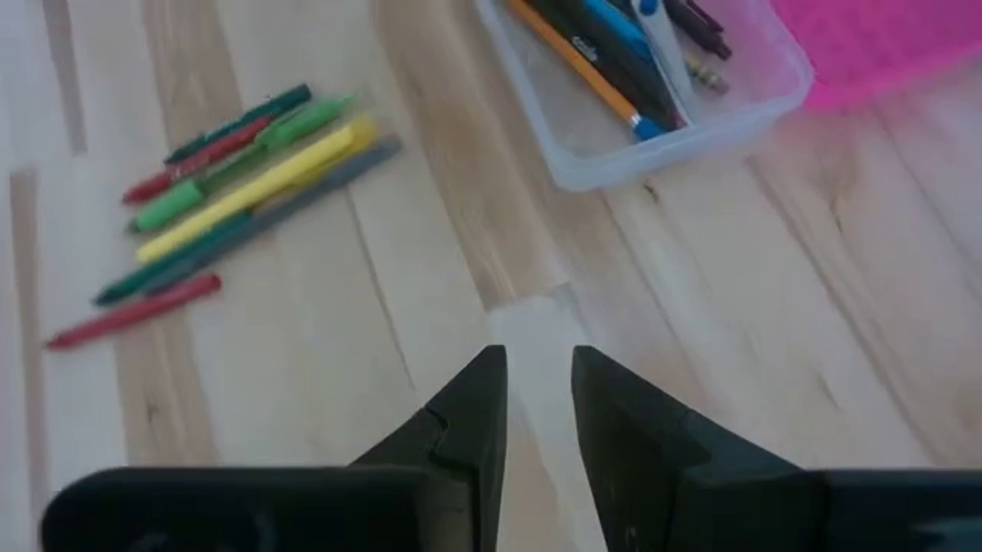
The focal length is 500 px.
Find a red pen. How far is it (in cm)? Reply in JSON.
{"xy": [138, 312], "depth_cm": 24.4}
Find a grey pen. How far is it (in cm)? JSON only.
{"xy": [356, 166], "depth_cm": 26.6}
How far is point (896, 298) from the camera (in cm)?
23.5
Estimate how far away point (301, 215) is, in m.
0.261
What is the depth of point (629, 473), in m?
0.073
